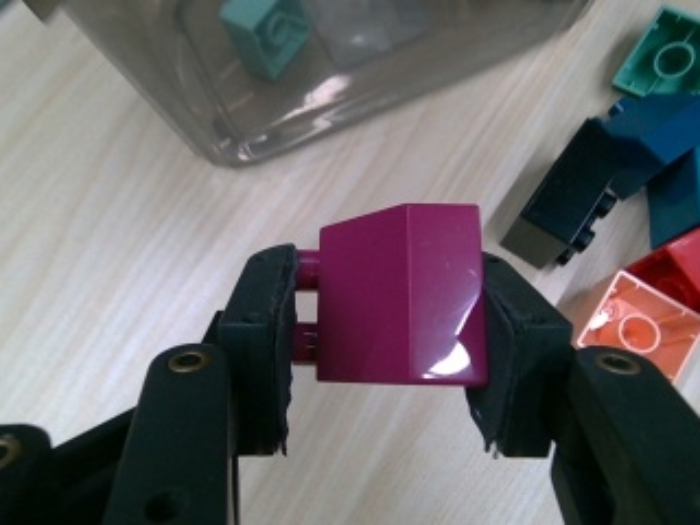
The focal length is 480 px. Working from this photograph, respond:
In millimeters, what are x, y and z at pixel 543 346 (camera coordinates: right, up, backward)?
(31, -13, -76)

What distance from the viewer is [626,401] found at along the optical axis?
0.063 metres

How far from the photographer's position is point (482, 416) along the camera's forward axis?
8.9 cm

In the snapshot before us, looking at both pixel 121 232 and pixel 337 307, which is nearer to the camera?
pixel 337 307

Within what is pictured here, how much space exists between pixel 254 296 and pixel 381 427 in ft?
0.372

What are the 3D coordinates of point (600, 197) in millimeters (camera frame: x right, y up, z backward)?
(88, 23, -169)

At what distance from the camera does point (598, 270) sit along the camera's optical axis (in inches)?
7.59

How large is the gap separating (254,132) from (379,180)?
0.206 ft

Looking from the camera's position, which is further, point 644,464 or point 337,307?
point 337,307

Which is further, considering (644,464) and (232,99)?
(232,99)

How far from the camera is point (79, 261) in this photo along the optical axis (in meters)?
0.206

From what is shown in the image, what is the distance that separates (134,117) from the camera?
8.95 inches

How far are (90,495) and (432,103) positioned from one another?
0.664 feet

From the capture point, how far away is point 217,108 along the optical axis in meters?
0.223

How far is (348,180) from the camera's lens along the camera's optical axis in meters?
0.211

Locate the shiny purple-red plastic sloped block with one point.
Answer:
[403,294]

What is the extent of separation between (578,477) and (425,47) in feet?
0.680

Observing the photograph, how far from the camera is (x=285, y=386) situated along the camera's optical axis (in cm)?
8.6
